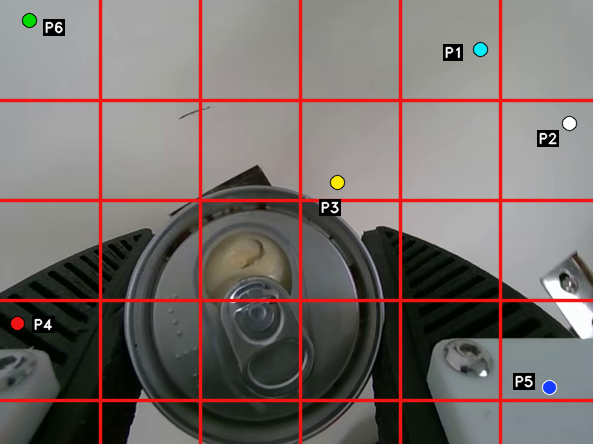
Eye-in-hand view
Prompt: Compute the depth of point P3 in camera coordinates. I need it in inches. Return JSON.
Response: {"answer_in": 11.5}

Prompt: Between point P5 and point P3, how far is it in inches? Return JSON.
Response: {"answer_in": 9.2}

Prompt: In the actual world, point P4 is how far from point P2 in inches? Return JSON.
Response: {"answer_in": 14.8}

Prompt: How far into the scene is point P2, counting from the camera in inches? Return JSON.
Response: {"answer_in": 12.6}

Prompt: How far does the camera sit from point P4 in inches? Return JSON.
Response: {"answer_in": 3.2}

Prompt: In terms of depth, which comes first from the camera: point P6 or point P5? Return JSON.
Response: {"answer": "point P5"}

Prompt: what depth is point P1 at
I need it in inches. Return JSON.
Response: {"answer_in": 12.7}

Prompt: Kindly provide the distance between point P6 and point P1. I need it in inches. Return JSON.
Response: {"answer_in": 13.5}

